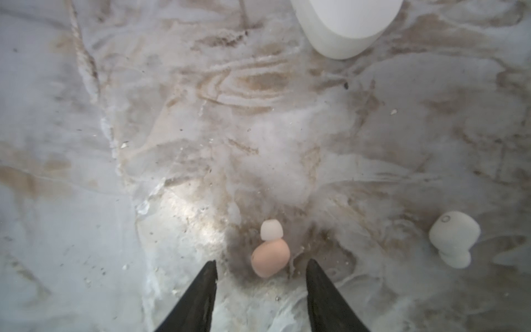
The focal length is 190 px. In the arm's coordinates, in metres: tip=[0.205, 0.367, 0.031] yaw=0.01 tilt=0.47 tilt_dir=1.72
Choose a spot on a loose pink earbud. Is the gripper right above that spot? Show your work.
Loose pink earbud: pixel (271, 255)
Going straight down, the gripper lands at: (259, 270)
Gap right in the image ≈ 0.006 m
Gap up in the image ≈ 0.007 m
Image right, in the arm's axes = (cos(yaw), sin(yaw)) = (cos(0.01), sin(0.01)) = (1.000, 0.010)
Image up, in the arm's axes = (-sin(yaw), cos(yaw)) = (-0.010, 1.000)
Move = gap right * image right + gap up * image up = 0.006 * (1.000, 0.010) + 0.007 * (-0.010, 1.000) = (0.006, 0.007) m
New position = tip + move = (0.205, 0.367) + (0.006, 0.007) = (0.211, 0.374) m
Distance to move = sqrt(0.006^2 + 0.007^2) = 0.009 m
Lined up (within 0.02 m)? 0.009 < 0.02, so yes
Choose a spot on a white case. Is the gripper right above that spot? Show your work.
White case: pixel (345, 26)
Going straight down, the gripper lands at: (259, 270)
Gap right in the image ≈ 0.037 m
Gap up in the image ≈ 0.106 m
Image right, in the arm's axes = (cos(yaw), sin(yaw)) = (cos(0.01), sin(0.01)) = (1.000, 0.010)
Image up, in the arm's axes = (-sin(yaw), cos(yaw)) = (-0.010, 1.000)
Move = gap right * image right + gap up * image up = 0.037 * (1.000, 0.010) + 0.106 * (-0.010, 1.000) = (0.036, 0.106) m
New position = tip + move = (0.205, 0.367) + (0.036, 0.106) = (0.241, 0.473) m
Distance to move = sqrt(0.036^2 + 0.106^2) = 0.112 m
Lined up (within 0.02 m)? 0.112 >= 0.02, so no
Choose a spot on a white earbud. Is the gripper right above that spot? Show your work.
White earbud: pixel (454, 235)
Going straight down, the gripper lands at: (259, 270)
Gap right in the image ≈ 0.096 m
Gap up in the image ≈ 0.017 m
Image right, in the arm's axes = (cos(yaw), sin(yaw)) = (cos(0.01), sin(0.01)) = (1.000, 0.010)
Image up, in the arm's axes = (-sin(yaw), cos(yaw)) = (-0.010, 1.000)
Move = gap right * image right + gap up * image up = 0.096 * (1.000, 0.010) + 0.017 * (-0.010, 1.000) = (0.096, 0.018) m
New position = tip + move = (0.205, 0.367) + (0.096, 0.018) = (0.301, 0.385) m
Distance to move = sqrt(0.096^2 + 0.018^2) = 0.098 m
Lined up (within 0.02 m)? 0.098 >= 0.02, so no
